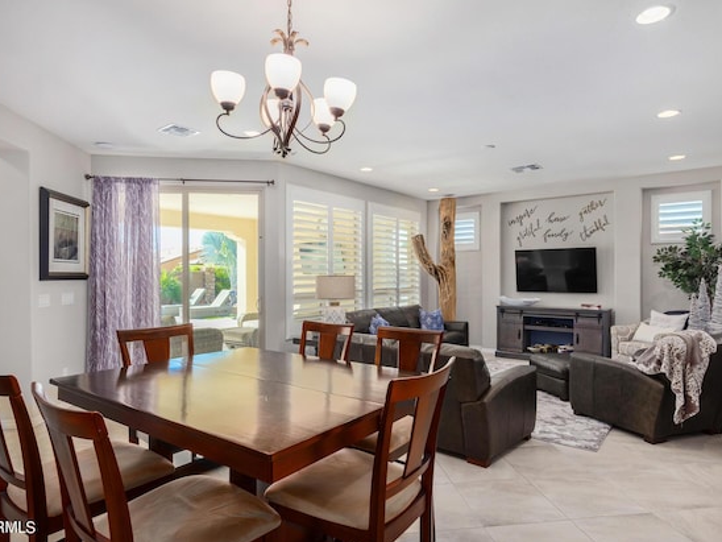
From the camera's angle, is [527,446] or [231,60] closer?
[231,60]

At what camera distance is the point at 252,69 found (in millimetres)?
2993

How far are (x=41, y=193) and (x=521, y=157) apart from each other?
497 cm

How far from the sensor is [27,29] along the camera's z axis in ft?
8.05

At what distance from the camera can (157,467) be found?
6.46ft

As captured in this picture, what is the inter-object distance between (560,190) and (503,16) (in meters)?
5.09

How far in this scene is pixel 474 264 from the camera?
26.0 feet

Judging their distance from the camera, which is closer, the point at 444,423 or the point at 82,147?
the point at 444,423

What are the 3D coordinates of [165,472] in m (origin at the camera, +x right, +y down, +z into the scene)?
(-0.86, 0.88, 1.97)

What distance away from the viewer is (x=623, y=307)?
6278 millimetres

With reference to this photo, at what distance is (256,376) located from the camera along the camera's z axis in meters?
2.32

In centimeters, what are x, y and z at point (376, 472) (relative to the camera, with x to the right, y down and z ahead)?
(5, 68, 150)

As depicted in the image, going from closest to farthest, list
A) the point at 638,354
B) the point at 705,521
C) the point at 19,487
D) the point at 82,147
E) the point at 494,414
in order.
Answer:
1. the point at 19,487
2. the point at 705,521
3. the point at 494,414
4. the point at 638,354
5. the point at 82,147

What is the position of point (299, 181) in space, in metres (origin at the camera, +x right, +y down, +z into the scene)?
(-0.76, -1.12, 5.60)

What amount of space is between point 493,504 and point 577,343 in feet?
14.4

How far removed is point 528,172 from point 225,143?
153 inches

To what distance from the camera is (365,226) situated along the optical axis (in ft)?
22.3

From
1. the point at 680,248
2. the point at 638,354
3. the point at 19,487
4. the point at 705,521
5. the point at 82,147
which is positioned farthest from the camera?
the point at 680,248

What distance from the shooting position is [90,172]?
4.97m

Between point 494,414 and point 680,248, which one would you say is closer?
point 494,414

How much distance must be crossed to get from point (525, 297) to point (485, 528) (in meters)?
5.36

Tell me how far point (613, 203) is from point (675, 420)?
395 centimetres

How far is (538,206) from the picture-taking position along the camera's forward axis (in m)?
7.20
